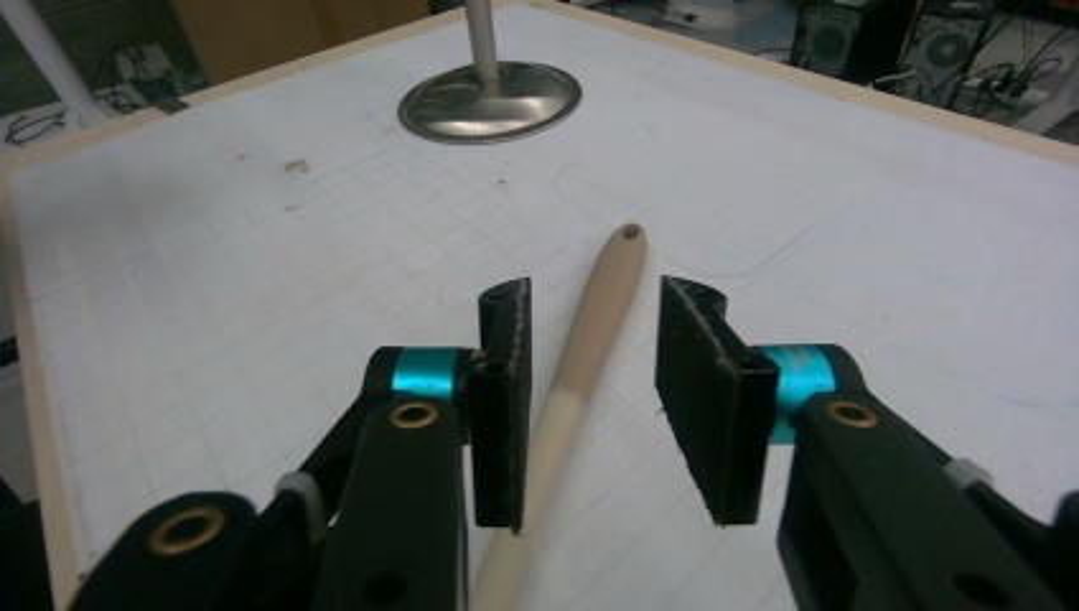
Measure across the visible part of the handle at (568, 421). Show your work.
Real size: about 1.6 cm
Endpoints: (544, 412), (582, 427)
Apparent size = sqrt((582 - 544)^2 + (427 - 412)^2) = 41 px
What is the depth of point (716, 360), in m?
0.077
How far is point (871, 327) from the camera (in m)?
0.243
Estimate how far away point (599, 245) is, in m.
0.300
